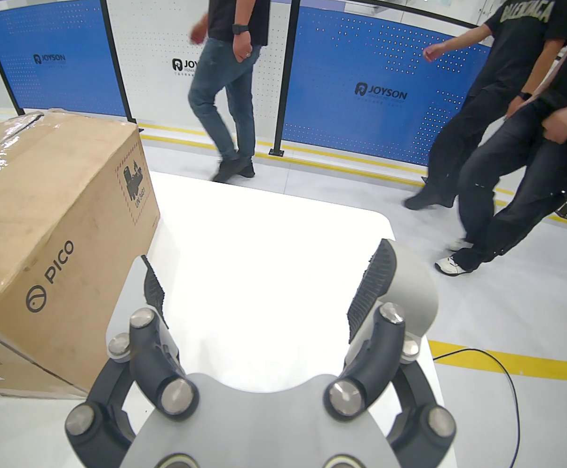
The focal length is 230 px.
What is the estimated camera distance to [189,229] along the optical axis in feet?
1.32

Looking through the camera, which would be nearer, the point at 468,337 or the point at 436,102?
the point at 468,337

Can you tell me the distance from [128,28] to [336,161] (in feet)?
6.77

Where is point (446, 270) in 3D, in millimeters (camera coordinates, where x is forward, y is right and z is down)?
(1270, 888, 210)

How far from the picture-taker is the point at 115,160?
238 mm

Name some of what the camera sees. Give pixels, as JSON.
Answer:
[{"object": "black cable", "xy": [515, 401]}]

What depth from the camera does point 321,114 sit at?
1.97 m

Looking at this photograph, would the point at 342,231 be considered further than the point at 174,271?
Yes

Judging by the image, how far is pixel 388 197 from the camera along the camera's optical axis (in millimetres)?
1858

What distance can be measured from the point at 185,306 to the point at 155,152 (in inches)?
79.55

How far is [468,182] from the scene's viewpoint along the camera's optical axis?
114.4cm

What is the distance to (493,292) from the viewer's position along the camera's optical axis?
1.23 m

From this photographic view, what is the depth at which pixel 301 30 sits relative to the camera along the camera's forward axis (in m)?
1.60

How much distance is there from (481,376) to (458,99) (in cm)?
193.4

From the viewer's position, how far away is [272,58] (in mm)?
1733

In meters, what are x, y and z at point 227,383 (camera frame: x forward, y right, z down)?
(0.242, -0.061, 0.163)

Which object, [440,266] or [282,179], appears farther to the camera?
[282,179]

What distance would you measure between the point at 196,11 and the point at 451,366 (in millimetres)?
2594
